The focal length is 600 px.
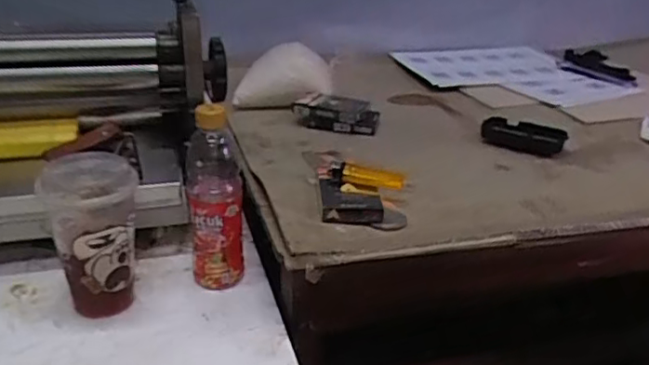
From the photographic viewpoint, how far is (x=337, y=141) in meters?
0.851

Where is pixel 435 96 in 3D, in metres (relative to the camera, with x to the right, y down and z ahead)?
(0.186, -0.144, 1.011)

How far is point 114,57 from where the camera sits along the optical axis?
27.97 inches

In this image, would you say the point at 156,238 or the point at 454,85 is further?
the point at 454,85

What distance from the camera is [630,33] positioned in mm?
1324

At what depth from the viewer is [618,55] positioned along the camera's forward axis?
1.244 meters

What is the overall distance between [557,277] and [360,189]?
251mm

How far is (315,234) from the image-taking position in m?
0.581

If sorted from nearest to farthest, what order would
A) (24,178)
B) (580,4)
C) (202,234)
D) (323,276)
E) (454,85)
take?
1. (323,276)
2. (202,234)
3. (24,178)
4. (454,85)
5. (580,4)

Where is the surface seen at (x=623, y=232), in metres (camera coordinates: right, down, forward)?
(0.317, 0.053, 0.641)

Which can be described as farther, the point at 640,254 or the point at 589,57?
the point at 589,57

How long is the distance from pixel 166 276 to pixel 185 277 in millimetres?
25

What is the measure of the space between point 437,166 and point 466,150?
0.301 feet

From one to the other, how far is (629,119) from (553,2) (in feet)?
1.129

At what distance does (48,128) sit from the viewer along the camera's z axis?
72.6 cm

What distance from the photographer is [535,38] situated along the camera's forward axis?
1.190 metres

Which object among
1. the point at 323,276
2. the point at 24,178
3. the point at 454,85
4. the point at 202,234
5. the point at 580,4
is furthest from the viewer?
the point at 580,4

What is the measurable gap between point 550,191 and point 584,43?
0.689m

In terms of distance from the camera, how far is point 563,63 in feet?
3.857

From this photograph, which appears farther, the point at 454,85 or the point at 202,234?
the point at 454,85

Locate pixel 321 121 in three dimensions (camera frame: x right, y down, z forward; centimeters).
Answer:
(-0.5, -9.0, 88.9)

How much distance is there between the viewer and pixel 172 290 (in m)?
0.652

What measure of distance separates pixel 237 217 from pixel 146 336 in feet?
0.480
